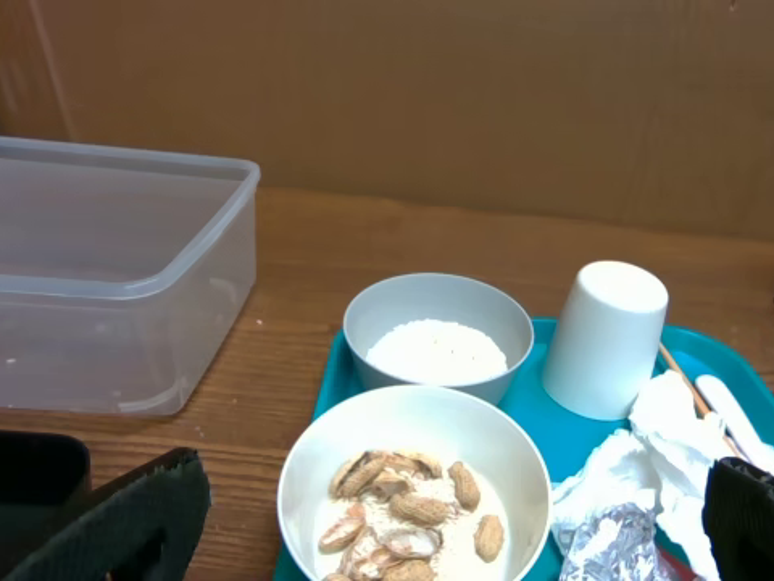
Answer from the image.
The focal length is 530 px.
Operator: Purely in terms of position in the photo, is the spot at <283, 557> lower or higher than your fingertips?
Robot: In the photo, the spot at <283, 557> appears lower than the fingertips.
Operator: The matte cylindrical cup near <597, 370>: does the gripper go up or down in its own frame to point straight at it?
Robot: Shift down.
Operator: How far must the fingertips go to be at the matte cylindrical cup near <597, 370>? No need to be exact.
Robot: Approximately 245 mm.
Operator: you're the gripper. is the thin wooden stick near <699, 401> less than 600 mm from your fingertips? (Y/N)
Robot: Y
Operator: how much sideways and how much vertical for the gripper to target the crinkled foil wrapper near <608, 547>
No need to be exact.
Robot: It needs 68 mm right and 133 mm down.
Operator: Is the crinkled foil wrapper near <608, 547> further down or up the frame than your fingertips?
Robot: In the frame, the crinkled foil wrapper near <608, 547> appears further down.
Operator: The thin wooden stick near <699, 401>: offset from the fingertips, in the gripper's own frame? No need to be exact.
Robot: It's 156 mm right, 140 mm down and 203 mm forward.
